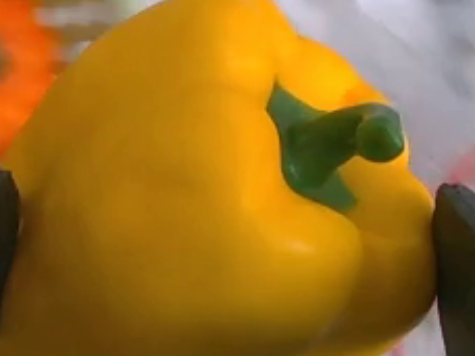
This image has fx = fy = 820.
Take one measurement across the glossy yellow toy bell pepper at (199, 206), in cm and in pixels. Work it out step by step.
True size ~ 6.8 cm
Edges: (26, 206), (430, 206)
Size in the image = 430 - 26 = 404 px
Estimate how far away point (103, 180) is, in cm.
12.1
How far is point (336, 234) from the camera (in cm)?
11.9
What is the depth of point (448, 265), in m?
0.131
